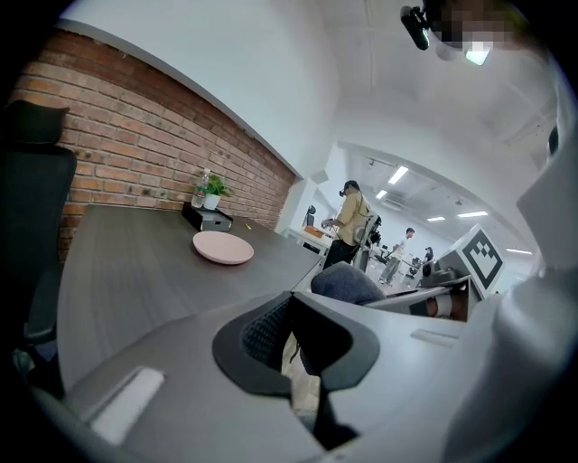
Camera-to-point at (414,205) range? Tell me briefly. Close to 4.419 m.
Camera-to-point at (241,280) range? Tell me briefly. Close to 0.411 m.
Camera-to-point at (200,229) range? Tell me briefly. Close to 0.594 m.
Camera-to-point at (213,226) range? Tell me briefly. Close to 0.656 m.
